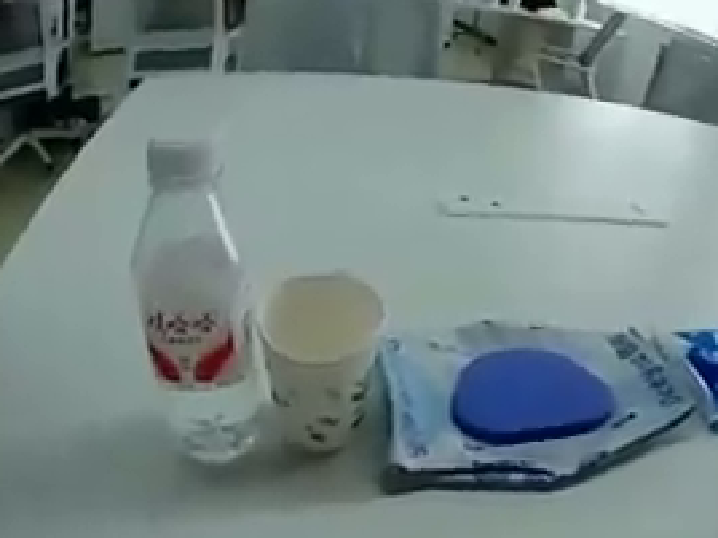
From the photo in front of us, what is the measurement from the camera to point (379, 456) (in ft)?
1.01

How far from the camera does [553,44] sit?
136.99 inches

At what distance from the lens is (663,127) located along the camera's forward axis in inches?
42.41

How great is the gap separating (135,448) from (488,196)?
18.16 inches

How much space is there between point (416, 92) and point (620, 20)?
91.41 inches

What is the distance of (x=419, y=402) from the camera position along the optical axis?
330 mm

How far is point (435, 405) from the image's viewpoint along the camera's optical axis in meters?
0.33

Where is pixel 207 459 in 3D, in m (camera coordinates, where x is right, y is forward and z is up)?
(-0.089, 0.296, -0.100)

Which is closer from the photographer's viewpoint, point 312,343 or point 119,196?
point 312,343

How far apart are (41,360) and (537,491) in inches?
13.72

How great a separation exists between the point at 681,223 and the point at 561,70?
2.68 meters

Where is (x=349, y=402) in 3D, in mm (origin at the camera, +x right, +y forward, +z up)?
(-6, 286, -68)

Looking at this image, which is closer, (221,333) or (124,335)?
(221,333)

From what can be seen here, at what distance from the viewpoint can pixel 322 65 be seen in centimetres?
117.0

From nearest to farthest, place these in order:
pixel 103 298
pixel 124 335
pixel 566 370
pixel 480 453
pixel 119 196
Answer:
pixel 480 453, pixel 566 370, pixel 124 335, pixel 103 298, pixel 119 196

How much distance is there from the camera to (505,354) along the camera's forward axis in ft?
1.21

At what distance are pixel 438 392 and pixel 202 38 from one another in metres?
2.31

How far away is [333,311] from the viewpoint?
1.001 ft

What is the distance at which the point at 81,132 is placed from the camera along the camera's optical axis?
9.058ft

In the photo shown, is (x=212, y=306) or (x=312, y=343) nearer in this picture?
(x=212, y=306)

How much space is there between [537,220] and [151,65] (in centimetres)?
222.9

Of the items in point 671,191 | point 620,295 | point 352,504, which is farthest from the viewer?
point 671,191

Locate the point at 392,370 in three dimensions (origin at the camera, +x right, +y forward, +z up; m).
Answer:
(0.019, 0.332, -0.060)
